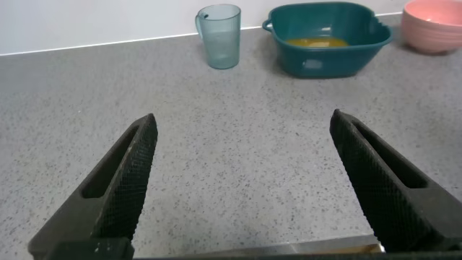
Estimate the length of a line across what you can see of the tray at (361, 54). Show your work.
Physical size ≈ 19.0 cm
Opposite edges: (277, 42), (391, 36)
Apparent size = √((391 − 277)² + (42 − 36)²) = 114 px
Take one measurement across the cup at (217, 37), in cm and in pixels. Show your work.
Physical size ≈ 7.9 cm
Opposite edges: (200, 37), (240, 37)
Apparent size = 240 − 200 = 40 px
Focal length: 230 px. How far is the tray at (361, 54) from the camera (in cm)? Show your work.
Distance from the camera = focal length × physical size ÷ apparent size = 230 × 19.0 ÷ 114 = 38.3 cm
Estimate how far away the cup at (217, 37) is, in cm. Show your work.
Distance from the camera = focal length × physical size ÷ apparent size = 230 × 7.9 ÷ 40 = 45.4 cm
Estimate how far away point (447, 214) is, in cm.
6.9
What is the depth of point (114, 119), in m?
0.416
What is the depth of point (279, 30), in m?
0.520
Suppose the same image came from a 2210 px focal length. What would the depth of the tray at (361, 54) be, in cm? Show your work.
Distance from the camera = focal length × physical size ÷ apparent size = 2210 × 19.0 ÷ 114 = 368.3 cm
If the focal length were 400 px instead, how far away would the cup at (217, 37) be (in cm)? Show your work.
Distance from the camera = focal length × physical size ÷ apparent size = 400 × 7.9 ÷ 40 = 79.0 cm
